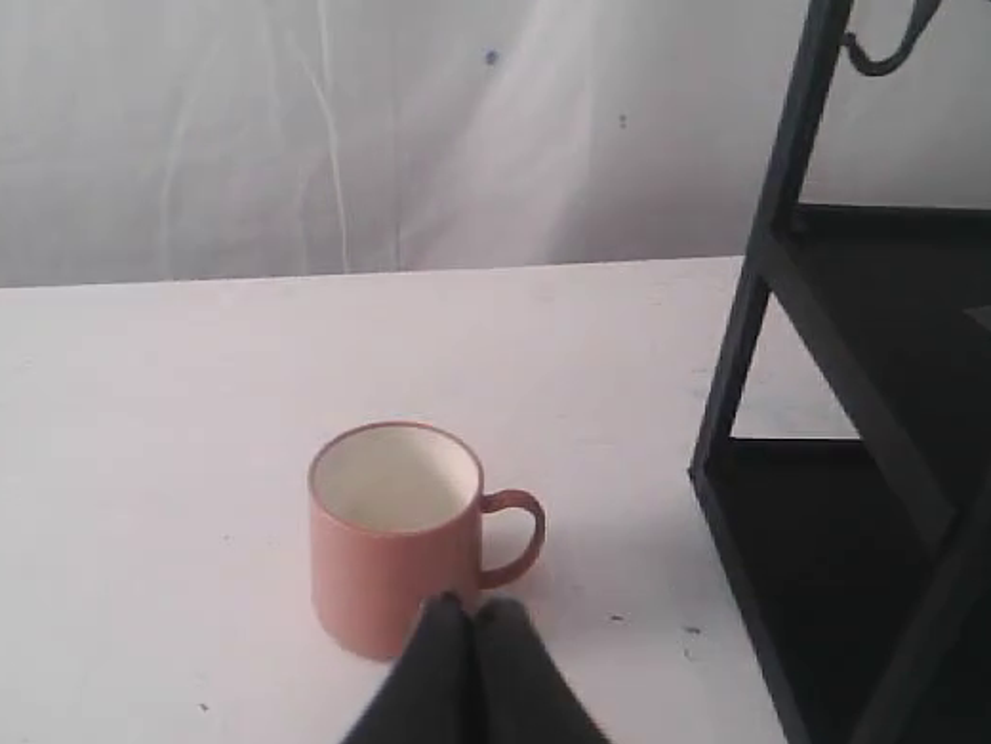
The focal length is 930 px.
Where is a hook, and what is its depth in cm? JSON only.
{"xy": [877, 65], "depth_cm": 35.4}
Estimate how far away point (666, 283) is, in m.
0.78
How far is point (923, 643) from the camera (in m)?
0.33
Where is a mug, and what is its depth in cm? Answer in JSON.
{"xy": [397, 535], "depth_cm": 40.1}
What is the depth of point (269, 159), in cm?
77.8
